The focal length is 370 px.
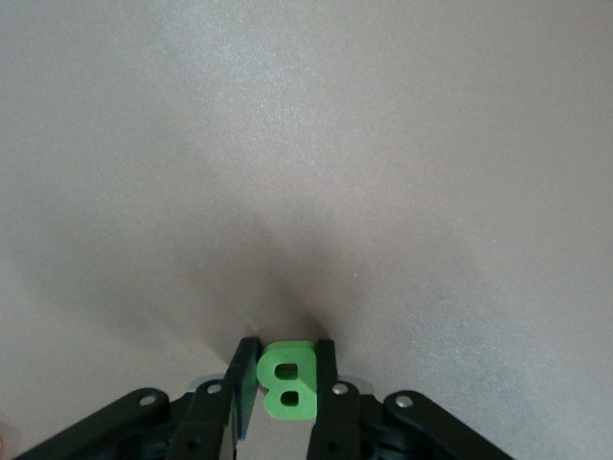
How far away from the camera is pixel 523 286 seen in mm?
155

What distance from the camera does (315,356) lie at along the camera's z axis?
152 mm

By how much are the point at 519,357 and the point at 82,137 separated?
0.206m

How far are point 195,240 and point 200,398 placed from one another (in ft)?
0.213

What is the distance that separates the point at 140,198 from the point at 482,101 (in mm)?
144

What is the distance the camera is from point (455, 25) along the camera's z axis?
0.470 ft

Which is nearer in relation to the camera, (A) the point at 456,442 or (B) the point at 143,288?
(A) the point at 456,442

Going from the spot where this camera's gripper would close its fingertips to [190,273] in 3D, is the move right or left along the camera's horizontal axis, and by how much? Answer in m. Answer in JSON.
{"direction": "left", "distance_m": 0.040}

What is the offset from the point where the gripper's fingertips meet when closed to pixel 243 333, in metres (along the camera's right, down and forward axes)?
(-0.018, -0.020, -0.005)

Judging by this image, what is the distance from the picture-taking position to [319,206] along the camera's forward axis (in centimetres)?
15.3

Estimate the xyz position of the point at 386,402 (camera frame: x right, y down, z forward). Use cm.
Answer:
(2.3, 5.0, 11.0)

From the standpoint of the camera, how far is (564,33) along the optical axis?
143 millimetres

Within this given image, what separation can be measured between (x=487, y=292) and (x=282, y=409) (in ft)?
0.324

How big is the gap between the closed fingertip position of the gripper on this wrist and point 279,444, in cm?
3.2

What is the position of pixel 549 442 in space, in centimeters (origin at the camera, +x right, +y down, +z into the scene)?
(10.6, 9.2, 16.3)

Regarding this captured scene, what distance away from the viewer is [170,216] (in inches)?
6.07

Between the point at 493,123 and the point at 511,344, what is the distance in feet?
0.305

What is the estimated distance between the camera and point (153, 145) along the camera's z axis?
15.1 cm

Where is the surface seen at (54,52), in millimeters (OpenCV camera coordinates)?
(-102, -73, 147)

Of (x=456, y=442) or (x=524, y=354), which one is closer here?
(x=456, y=442)

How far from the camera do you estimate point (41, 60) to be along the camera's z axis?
148 millimetres

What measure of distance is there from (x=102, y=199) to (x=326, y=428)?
0.126 m

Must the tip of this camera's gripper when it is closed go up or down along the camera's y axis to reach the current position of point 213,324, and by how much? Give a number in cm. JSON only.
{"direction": "up", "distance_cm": 2.3}

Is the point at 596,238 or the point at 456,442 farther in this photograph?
the point at 596,238

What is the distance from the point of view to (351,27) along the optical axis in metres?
0.144
